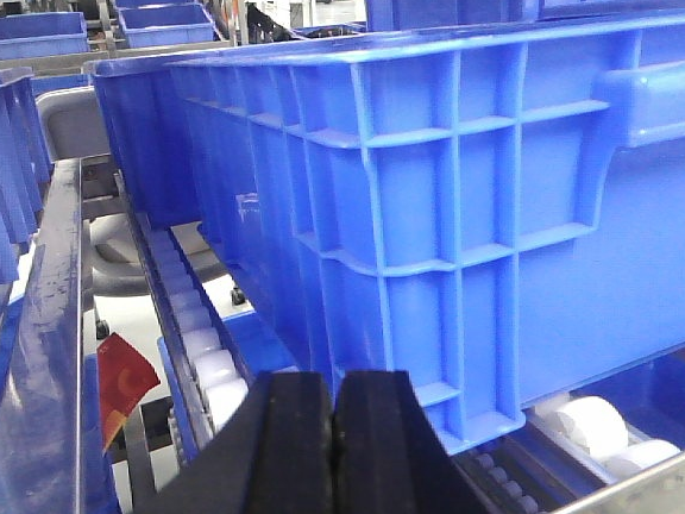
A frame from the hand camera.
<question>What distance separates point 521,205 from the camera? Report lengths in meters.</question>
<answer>0.230 m</answer>
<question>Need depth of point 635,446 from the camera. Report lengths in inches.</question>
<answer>12.1 in</answer>
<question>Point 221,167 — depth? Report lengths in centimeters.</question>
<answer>40.6 cm</answer>
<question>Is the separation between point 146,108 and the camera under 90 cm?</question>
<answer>Yes</answer>
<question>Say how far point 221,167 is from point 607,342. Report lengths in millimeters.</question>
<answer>263 mm</answer>
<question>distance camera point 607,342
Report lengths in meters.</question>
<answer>0.282 m</answer>
